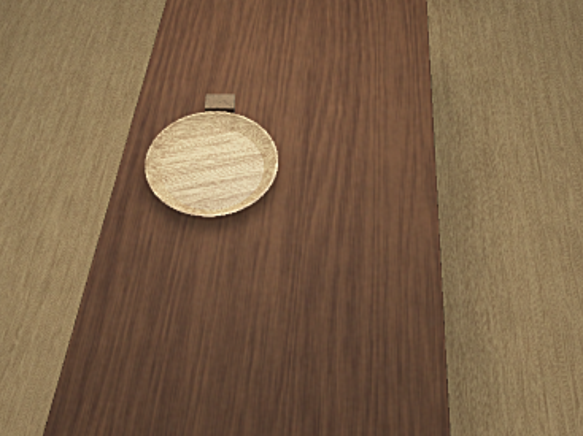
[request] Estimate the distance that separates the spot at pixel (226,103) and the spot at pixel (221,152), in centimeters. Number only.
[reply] 10.7
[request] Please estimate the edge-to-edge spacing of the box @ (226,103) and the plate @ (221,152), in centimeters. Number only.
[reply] 1.9
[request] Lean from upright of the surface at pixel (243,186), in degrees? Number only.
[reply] 89
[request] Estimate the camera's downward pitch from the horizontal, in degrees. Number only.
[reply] 57
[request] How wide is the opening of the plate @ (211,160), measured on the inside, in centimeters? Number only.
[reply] 21.7
